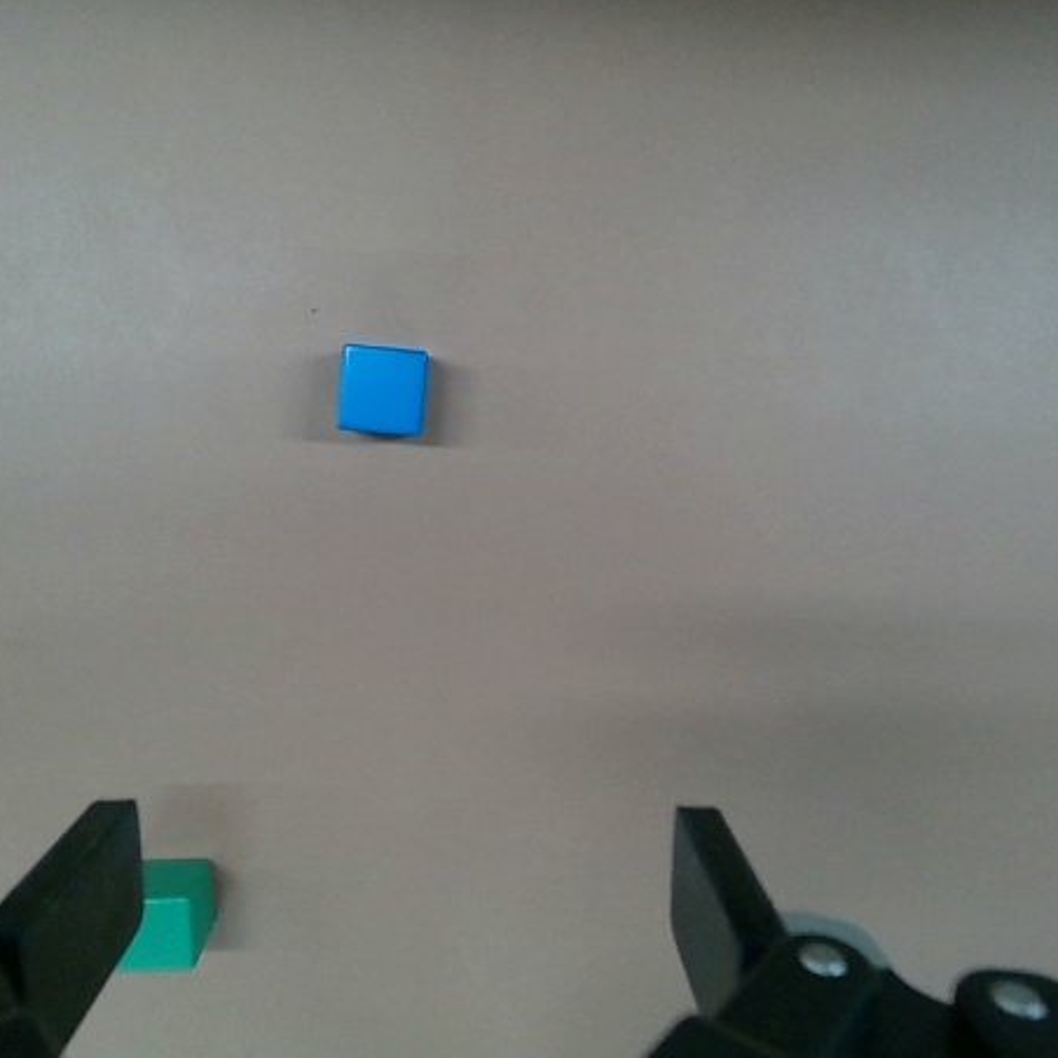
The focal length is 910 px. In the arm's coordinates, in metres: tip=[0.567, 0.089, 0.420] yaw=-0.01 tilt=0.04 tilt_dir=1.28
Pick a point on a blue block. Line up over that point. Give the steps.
Blue block: pixel (385, 380)
Where the gripper would land: (446, 541)
Gap right in the image ≈ -0.033 m
Gap up in the image ≈ 0.102 m
Image right, in the arm's axes = (cos(yaw), sin(yaw)) = (cos(-0.01), sin(-0.01)) = (1.000, -0.010)
Image up, in the arm's axes = (-sin(yaw), cos(yaw)) = (0.010, 1.000)
Move = gap right × image right + gap up × image up = -0.033 × (1.000, -0.010) + 0.102 × (0.010, 1.000) = (-0.032, 0.102) m
Goal = tip + move = (0.567, 0.089) + (-0.032, 0.102) = (0.535, 0.191) m
Distance to move = √((-0.032)² + 0.102²) = 0.107 m
Lined up before moving (within 0.02 m)? 0.107 ≥ 0.02, so no
